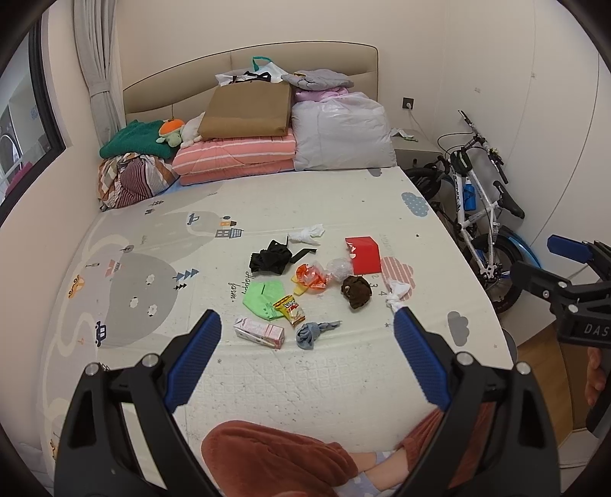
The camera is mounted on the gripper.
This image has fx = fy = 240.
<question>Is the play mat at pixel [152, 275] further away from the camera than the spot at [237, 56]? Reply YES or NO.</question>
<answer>NO</answer>
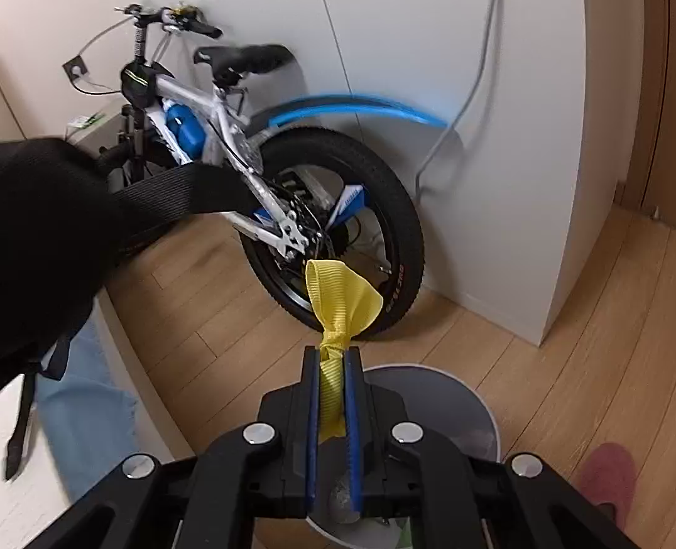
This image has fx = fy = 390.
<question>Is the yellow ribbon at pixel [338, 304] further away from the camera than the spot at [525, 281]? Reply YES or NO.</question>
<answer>NO</answer>
